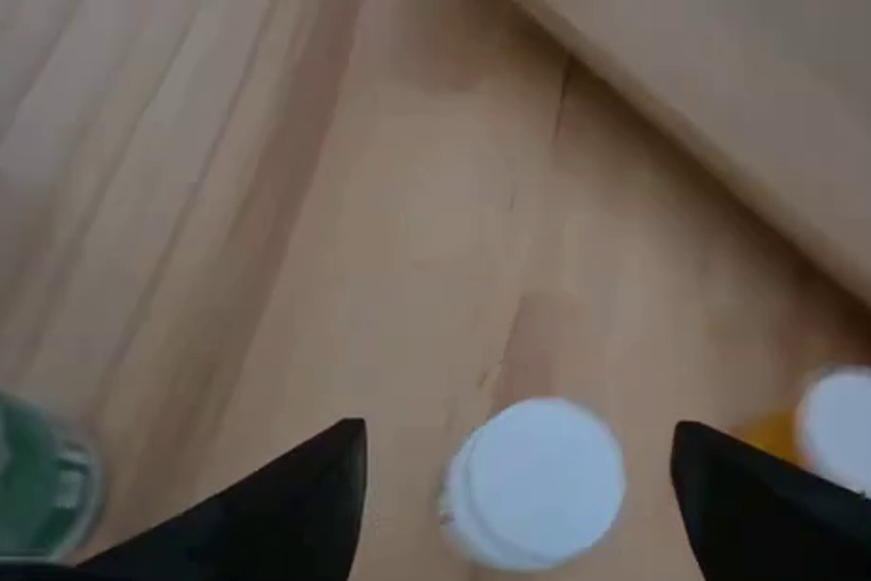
Operator: Work out how far the white cap at [864, 437] is from the camera's viewpoint. [m]
Robot: ~0.213 m
Operator: Say whether the arm needs to shift left or right to align with the white cap at [864, 437].
Robot: Right
